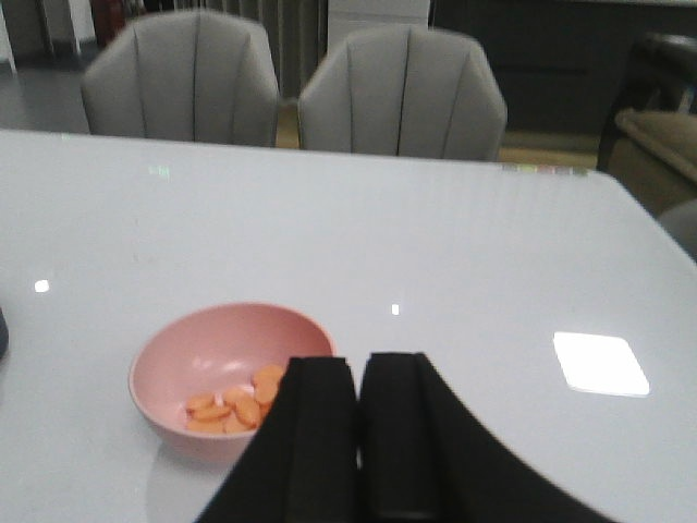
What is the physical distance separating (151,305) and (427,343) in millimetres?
260

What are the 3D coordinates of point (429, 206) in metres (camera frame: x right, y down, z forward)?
(0.117, -0.059, 0.740)

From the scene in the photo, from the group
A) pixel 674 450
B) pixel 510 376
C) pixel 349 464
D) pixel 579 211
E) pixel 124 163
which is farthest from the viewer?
pixel 124 163

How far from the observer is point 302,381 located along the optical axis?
0.105 m

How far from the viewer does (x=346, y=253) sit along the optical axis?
24.19 inches

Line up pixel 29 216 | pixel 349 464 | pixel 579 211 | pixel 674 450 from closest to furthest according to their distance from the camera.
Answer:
1. pixel 349 464
2. pixel 674 450
3. pixel 29 216
4. pixel 579 211

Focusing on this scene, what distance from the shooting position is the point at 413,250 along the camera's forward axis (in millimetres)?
629

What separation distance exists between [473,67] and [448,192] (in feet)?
1.964

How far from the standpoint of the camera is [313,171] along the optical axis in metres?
0.839

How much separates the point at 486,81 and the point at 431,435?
4.123 ft

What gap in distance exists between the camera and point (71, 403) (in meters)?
0.401

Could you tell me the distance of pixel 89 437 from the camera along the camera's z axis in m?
0.375

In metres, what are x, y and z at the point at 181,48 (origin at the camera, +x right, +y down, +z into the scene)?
(-0.419, -0.512, 1.380)

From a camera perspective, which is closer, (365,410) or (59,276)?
(365,410)

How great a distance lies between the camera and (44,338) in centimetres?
46.2

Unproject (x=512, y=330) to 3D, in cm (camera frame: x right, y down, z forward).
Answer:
(15.6, 7.6, 50.3)

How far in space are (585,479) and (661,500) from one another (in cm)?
4.7

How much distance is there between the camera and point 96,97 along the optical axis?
1.308 m

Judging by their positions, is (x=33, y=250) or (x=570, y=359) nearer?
(x=570, y=359)

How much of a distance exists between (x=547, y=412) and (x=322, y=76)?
1023 millimetres

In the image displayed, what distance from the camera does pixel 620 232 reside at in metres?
0.695

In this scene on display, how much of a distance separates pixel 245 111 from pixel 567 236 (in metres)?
0.905

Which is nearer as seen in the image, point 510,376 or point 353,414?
point 353,414
